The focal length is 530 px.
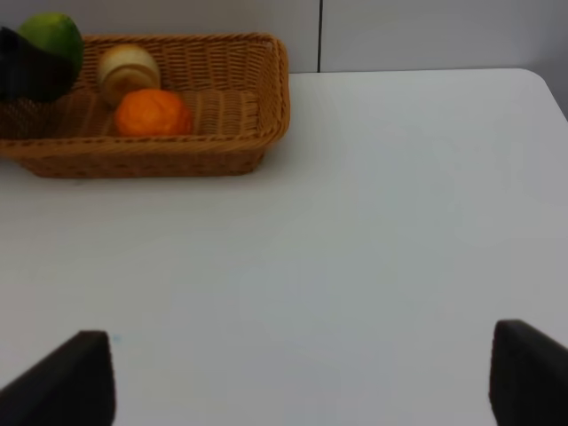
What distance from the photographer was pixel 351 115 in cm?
61.1

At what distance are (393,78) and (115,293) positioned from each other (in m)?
0.418

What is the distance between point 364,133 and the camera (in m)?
0.590

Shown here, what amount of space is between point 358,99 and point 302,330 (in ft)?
1.039

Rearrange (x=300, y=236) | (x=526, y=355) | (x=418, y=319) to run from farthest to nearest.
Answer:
(x=300, y=236)
(x=418, y=319)
(x=526, y=355)

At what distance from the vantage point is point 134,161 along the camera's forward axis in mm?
510

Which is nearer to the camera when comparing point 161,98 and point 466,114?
point 161,98

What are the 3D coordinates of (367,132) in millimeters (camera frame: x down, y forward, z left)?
(-93, 591, -95)

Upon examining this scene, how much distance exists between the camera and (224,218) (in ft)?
1.664

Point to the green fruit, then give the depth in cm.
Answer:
(51, 35), 49.7 cm

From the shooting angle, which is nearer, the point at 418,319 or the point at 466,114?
the point at 418,319

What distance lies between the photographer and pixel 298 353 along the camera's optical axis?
411mm

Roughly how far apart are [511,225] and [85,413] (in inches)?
18.23

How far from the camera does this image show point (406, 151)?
1.864 ft

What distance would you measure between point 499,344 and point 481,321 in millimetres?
338

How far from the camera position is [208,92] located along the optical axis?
636 millimetres

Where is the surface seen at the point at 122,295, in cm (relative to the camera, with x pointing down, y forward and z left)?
(6.6, 45.1, 13.4)

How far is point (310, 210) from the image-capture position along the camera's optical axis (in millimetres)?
512
